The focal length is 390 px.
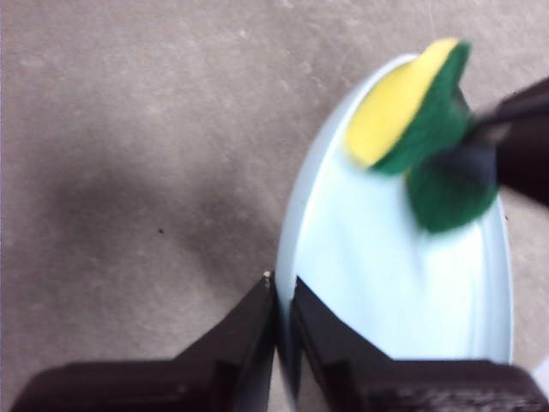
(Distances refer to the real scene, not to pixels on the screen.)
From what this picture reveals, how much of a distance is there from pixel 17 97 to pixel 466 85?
435mm

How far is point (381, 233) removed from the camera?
17.9cm

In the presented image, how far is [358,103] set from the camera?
0.535 ft

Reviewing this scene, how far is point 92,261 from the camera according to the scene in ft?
0.824

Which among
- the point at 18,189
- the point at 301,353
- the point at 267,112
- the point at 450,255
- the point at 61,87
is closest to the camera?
the point at 301,353

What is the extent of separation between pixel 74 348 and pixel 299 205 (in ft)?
0.616

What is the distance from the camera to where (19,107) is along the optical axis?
0.851ft

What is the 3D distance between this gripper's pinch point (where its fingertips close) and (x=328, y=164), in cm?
5.3

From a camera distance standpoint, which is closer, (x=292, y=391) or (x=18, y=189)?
(x=292, y=391)

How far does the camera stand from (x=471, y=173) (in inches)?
7.31

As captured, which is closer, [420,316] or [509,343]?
[420,316]

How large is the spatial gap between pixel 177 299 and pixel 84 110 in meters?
0.148

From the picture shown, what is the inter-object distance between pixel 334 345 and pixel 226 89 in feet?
0.915

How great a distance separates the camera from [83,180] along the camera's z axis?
0.865 ft

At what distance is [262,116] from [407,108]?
0.607ft

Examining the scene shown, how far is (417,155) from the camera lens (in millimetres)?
182

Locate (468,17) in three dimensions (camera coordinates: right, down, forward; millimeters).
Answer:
(232, -234, 484)

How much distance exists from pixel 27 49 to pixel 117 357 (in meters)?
0.217

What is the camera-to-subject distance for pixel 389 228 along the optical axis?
0.601 feet

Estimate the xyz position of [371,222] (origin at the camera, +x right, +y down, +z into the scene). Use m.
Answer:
(0.040, 0.007, 0.174)

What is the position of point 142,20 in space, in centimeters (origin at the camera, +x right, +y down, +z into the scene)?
(-11.0, -14.8, 31.1)

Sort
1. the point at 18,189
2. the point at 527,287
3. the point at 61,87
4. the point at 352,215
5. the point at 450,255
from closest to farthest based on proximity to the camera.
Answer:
1. the point at 352,215
2. the point at 450,255
3. the point at 18,189
4. the point at 61,87
5. the point at 527,287

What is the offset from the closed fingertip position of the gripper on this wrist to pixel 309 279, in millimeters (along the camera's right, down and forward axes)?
(11, 0, 12)

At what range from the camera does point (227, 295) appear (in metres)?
0.278

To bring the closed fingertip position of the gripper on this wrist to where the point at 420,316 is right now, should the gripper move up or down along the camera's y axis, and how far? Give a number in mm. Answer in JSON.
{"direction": "down", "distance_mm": 29}

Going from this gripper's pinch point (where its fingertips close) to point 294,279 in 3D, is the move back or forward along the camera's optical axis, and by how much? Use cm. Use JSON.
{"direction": "back", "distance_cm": 1.8}

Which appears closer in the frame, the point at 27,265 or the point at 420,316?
the point at 420,316
